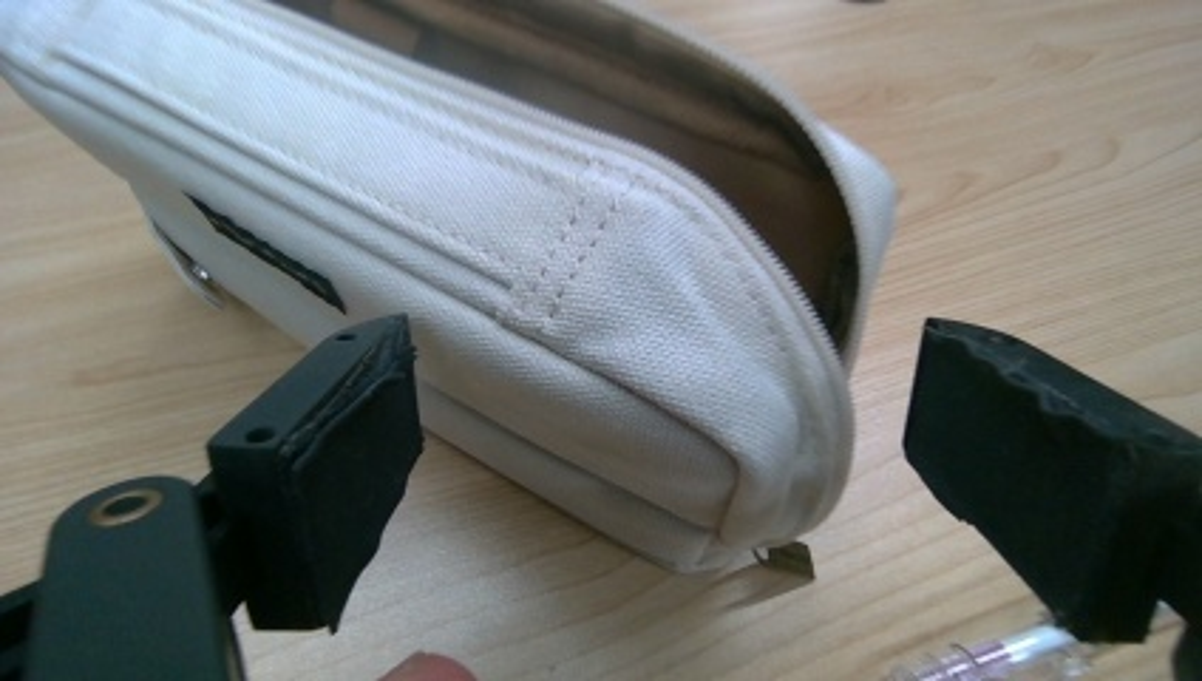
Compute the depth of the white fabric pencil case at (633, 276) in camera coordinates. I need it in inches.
4.2 inches
